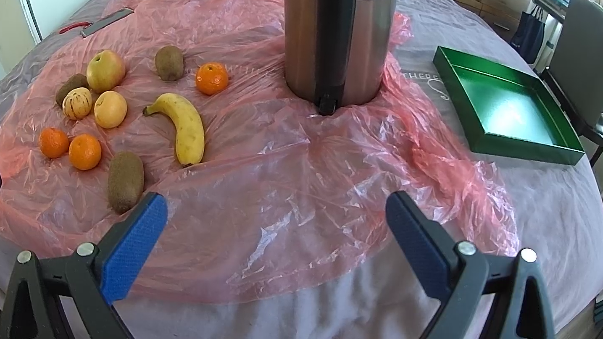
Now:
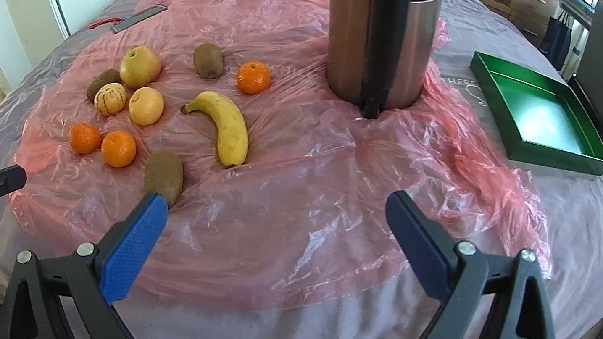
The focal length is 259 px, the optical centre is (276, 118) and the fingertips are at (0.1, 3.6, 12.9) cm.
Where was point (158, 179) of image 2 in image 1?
[120, 180]
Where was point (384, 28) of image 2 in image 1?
[328, 25]
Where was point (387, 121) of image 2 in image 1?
[341, 117]
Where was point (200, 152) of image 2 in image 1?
[159, 152]
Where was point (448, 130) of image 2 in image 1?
[405, 125]
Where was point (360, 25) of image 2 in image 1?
[310, 24]
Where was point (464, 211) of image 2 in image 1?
[421, 204]
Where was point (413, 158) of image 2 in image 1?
[367, 153]
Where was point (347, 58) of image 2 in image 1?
[301, 56]
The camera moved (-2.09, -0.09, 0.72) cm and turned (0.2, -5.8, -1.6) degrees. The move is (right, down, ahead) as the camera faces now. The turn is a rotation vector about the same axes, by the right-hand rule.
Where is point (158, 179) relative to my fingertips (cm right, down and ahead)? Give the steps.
Match in image 1: (120, 180)
Lens distortion: too large to triangulate
Estimated depth: about 23.1 cm
Right of the camera: about -11.6 cm
Down from the camera: about 6.0 cm
From the fingertips = (right, down, depth) - fingertips = (-11.6, 6.0, 23.1) - (0.1, 3.6, 12.9) = (-11.7, 2.4, 10.2) cm
Between the fingers? no
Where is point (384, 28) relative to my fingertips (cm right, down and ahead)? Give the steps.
Match in image 1: (328, 25)
Lens distortion: too large to triangulate
Estimated depth: about 17.8 cm
Right of the camera: about 8.3 cm
Down from the camera: about -6.9 cm
From the fingertips = (right, down, depth) - fingertips = (8.3, -6.9, 17.8) - (0.1, 3.6, 12.9) = (8.2, -10.5, 4.9) cm
Between the fingers? no
